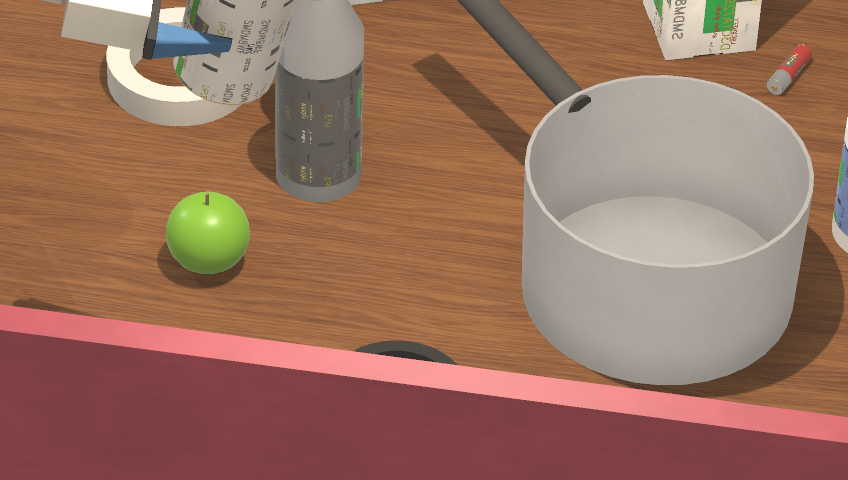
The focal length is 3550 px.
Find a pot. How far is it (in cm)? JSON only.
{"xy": [656, 205], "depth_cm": 259.0}
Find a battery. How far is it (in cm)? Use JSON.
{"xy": [789, 69], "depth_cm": 269.2}
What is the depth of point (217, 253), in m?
2.496
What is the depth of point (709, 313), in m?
2.415
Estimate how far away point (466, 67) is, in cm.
270.5
